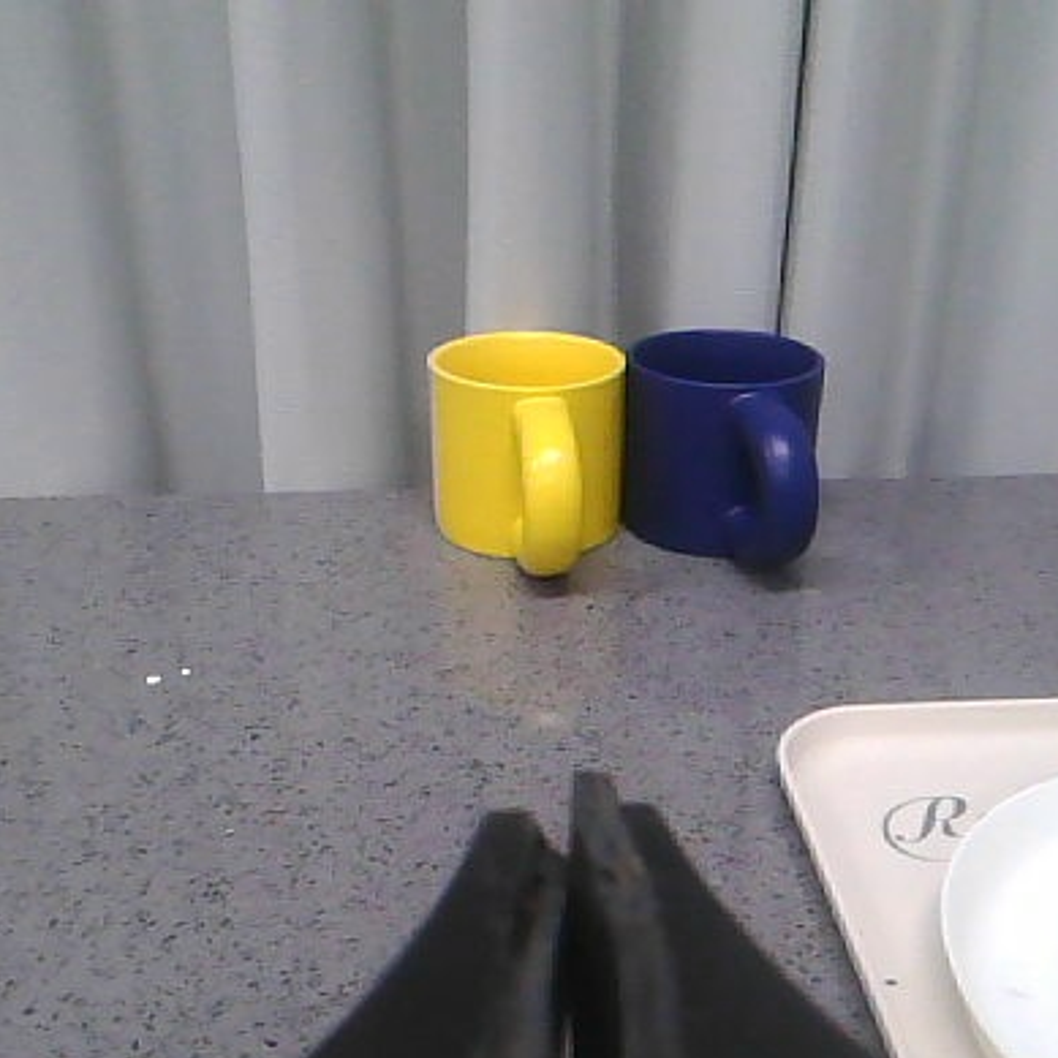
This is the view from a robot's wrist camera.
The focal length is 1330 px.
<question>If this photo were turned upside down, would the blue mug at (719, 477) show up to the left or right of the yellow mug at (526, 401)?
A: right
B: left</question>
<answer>B</answer>
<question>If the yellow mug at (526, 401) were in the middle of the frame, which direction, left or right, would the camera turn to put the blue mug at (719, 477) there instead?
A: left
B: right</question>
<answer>B</answer>
